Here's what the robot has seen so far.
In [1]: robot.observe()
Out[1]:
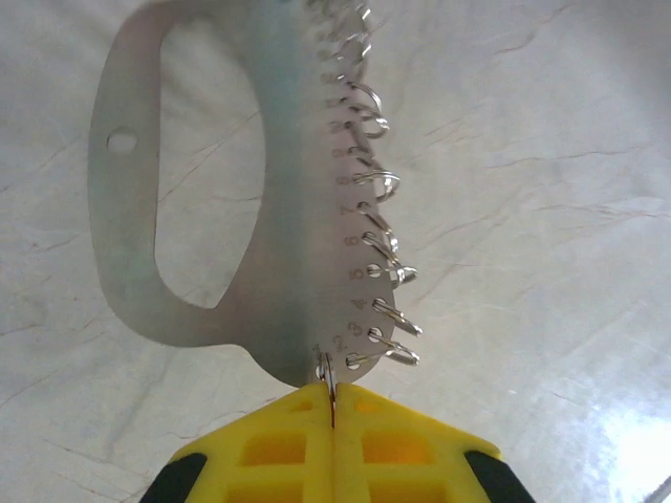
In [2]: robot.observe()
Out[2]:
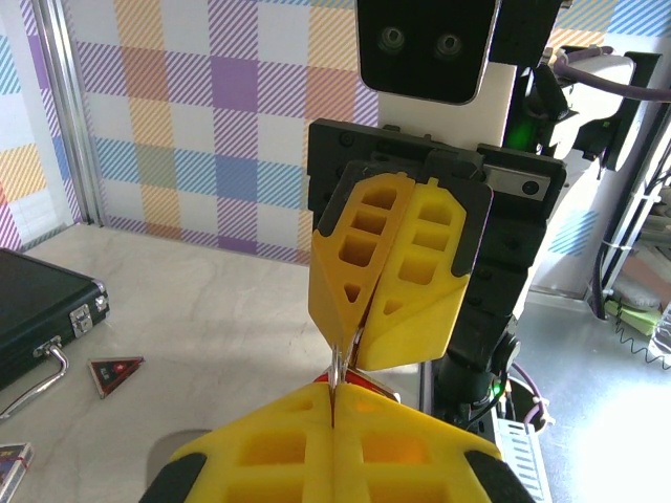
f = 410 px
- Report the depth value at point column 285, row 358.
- 22.0 inches
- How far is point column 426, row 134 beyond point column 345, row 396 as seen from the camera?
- 3.4 inches
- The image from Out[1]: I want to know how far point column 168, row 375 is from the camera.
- 5.7 inches
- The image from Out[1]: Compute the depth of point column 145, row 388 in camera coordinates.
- 5.6 inches
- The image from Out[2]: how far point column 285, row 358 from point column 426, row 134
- 17.5 inches
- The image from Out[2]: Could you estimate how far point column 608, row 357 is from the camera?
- 24.2 inches
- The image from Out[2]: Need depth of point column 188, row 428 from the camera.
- 17.8 inches
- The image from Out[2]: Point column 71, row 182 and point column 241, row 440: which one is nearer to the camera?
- point column 241, row 440
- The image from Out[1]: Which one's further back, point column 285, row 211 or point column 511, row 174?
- point column 511, row 174
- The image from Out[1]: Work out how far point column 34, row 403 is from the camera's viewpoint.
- 5.2 inches
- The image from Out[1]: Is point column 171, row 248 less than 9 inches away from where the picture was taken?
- yep
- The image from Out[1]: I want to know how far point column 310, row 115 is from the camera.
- 5.9 inches
